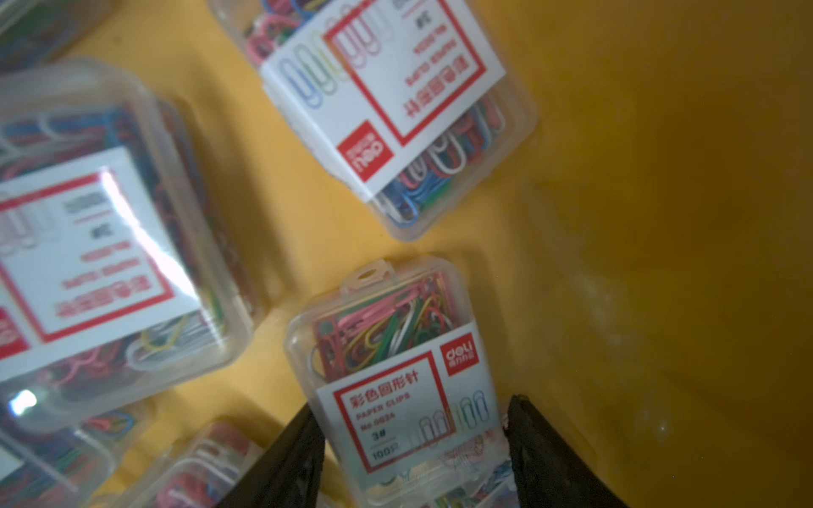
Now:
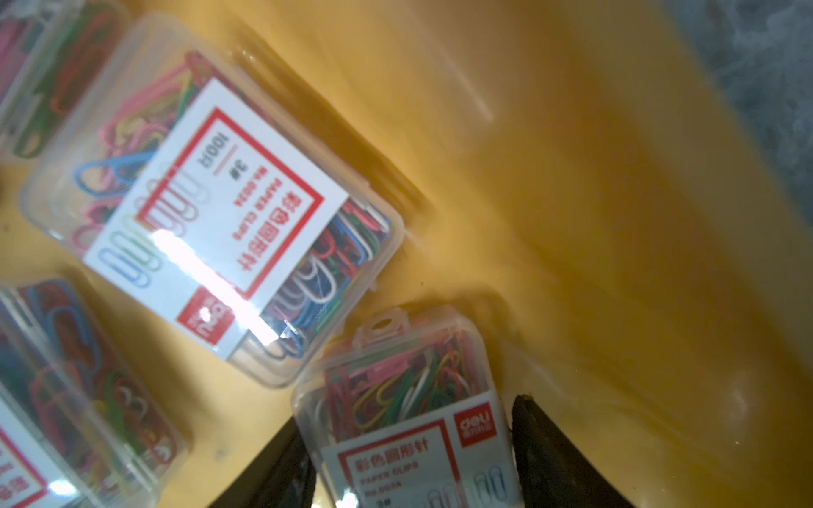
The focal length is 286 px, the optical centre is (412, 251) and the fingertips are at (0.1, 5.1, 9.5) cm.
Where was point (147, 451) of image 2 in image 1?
[243, 296]
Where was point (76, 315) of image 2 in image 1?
[186, 147]
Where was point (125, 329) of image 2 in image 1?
[225, 178]
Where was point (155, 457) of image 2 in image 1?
[248, 304]
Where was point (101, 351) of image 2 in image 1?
[204, 190]
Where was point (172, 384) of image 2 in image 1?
[262, 241]
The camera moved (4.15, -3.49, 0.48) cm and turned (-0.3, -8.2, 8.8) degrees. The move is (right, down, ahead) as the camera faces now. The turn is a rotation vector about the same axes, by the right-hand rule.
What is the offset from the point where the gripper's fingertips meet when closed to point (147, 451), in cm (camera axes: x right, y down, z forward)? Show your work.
In image 1: (243, 296)
Lens distortion: small
Corrected for the turn = (243, 296) rotated by (0.3, 8.2, -8.8) degrees = (302, 312)
Shift in x = 302 - 147 = 155 px
Pixels from centre = 302 - 412 = -110 px
Depth = (focal length × move right - pixels from centre × move ahead) / shift = (286 × 4.15 - (-110) × 0.48) / 155 = (1186.9 - (-52.8)) / 155 = 1239.7 / 155 = 8.0 cm
Right of the camera ≈ -7.4 cm
Down from the camera ≈ 5.2 cm
Offset = (right, down, depth) - fingertips = (-7.4, 5.2, 8.0) - (0.1, 5.1, 9.5) = (-7.5, 0.1, -1.5) cm
Would closing now pinch that exact spot? no
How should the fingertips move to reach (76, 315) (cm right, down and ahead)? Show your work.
In image 1: (186, 147)
Lens distortion: small
Corrected for the turn = (186, 147) rotated by (0.3, 8.2, -8.8) degrees = (234, 185)
Shift in x = 234 - 76 = 158 px
Pixels from centre = 234 - 412 = -178 px
Depth = (focal length × move right - pixels from centre × move ahead) / shift = (286 × 4.15 - (-178) × 0.48) / 158 = (1186.9 - (-85.44)) / 158 = 1272.34 / 158 = 8.1 cm
Right of the camera = (x - centre x) × depth / focal length = (76 - 412) × 8.1 / 286 = -9.5 cm
Down from the camera = (y - centre y) × depth / focal length = (315 - 251) × 8.1 / 286 = 1.8 cm
Offset = (right, down, depth) - fingertips = (-9.5, 1.8, 8.1) - (0.1, 5.1, 9.5) = (-9.6, -3.3, -1.4) cm
Would closing now pinch that exact spot? no
